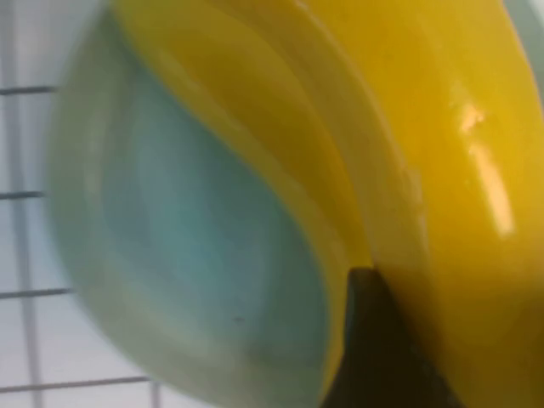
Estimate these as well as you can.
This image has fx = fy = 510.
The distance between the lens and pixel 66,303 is 21.1cm.
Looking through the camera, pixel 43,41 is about 17.8cm away.
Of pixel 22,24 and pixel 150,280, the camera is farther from pixel 150,280.
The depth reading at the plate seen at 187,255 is 20.6cm.
